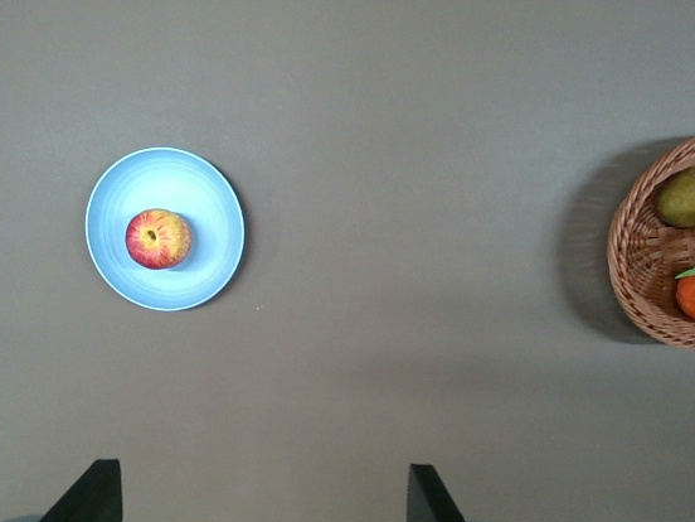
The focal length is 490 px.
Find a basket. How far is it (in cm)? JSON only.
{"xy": [651, 251], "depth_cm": 58.1}
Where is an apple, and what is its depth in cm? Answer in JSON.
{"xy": [159, 233], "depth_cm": 56.5}
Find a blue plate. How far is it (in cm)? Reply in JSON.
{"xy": [159, 177], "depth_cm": 60.8}
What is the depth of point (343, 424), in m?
0.663
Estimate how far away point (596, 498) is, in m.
0.663
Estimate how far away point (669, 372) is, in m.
0.627
